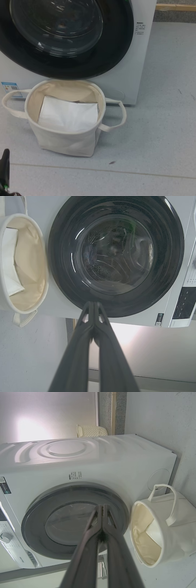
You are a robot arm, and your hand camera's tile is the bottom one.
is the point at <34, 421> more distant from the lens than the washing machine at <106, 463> Yep.
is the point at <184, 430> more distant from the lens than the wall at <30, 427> Nope.
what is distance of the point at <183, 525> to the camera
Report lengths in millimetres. Around 454 millimetres.
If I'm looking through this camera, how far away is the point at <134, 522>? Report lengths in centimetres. About 69.1 centimetres from the camera.
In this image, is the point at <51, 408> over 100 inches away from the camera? Nope.
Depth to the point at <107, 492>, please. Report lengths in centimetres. That's 52.8 centimetres.
